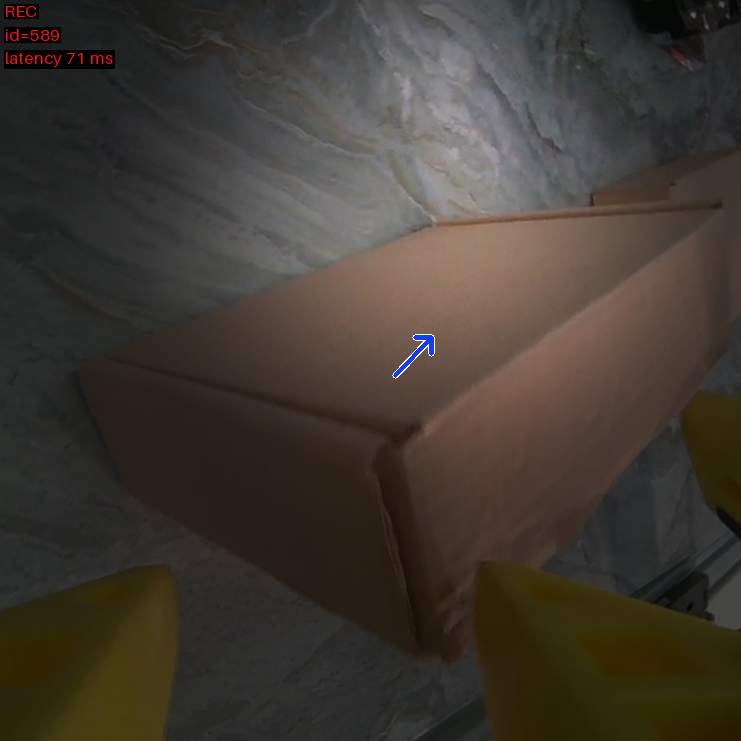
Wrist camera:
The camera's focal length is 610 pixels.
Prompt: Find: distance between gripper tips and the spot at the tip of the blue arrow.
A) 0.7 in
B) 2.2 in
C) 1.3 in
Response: B

